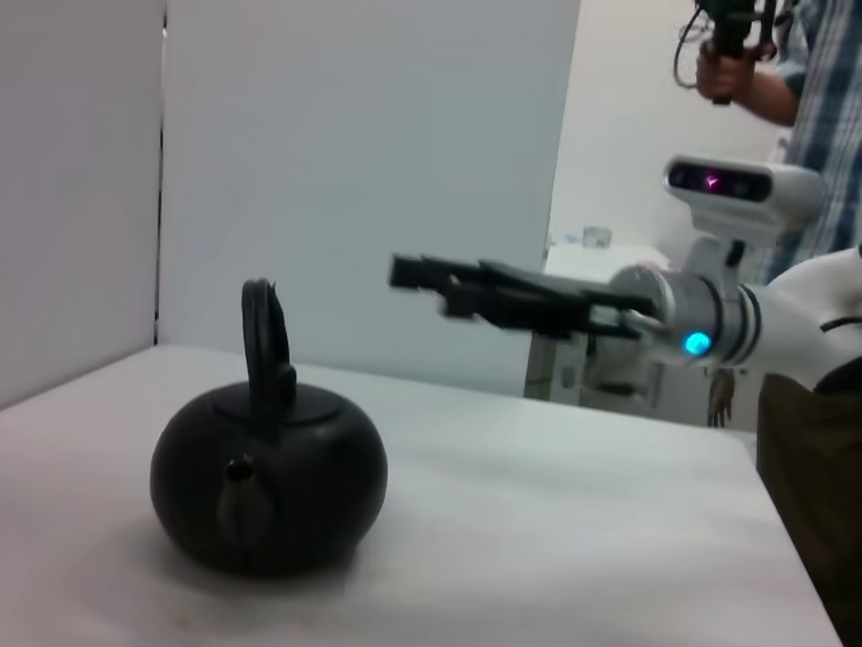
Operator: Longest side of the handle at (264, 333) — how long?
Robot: 6.9 centimetres
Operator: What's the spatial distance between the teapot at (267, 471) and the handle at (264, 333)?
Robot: 7.2 centimetres
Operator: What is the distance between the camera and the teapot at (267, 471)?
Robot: 41.2 centimetres
